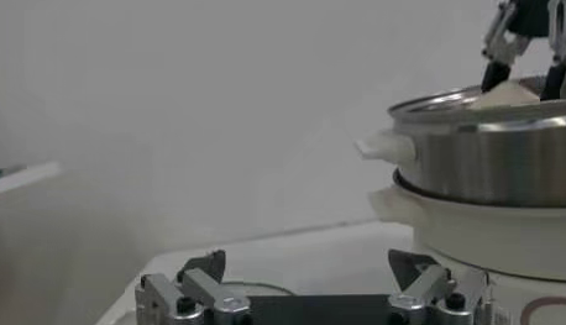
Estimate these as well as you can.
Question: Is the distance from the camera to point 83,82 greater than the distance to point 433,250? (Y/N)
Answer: Y

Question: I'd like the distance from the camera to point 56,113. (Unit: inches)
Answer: ~28.6 inches

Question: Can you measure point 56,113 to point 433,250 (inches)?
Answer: ~26.6 inches

